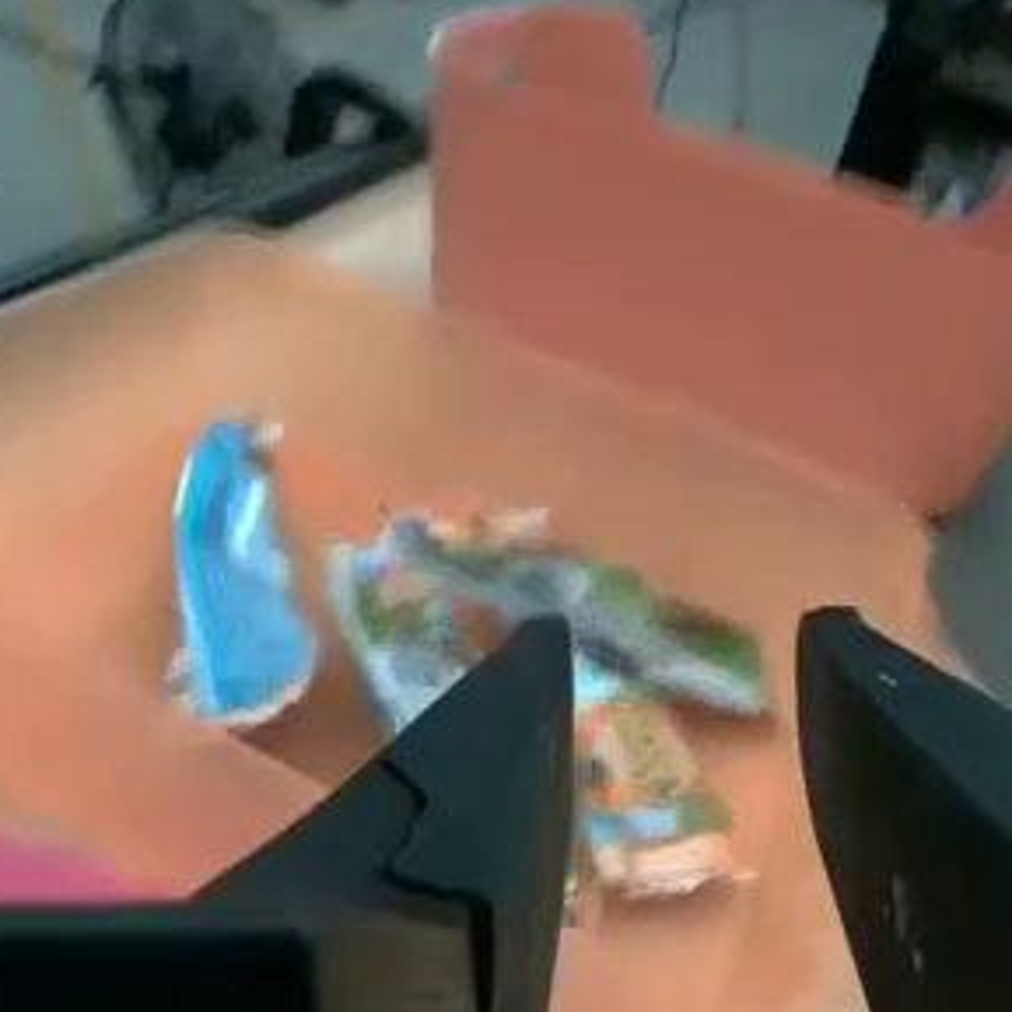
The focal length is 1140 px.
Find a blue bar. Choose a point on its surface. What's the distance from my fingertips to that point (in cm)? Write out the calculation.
Where the fingertips would meet: pixel (678, 648), depth ≈ 11.0 cm
Blue bar: pixel (232, 565), depth ≈ 30.9 cm
Forward = object depth - fingertip depth = 30.9 - 11.0 = 19.9 cm
Right of the fingertips ≈ -10.3 cm
Down from the fingertips ≈ 1.2 cm
Distance = sqrt(forward^2 + right^2 + down^2) = sqrt(19.9^2 + (-10.3)^2 + 1.2^2) = 22.4 cm
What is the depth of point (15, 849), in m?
0.185
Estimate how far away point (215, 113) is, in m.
1.867
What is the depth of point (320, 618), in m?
0.335
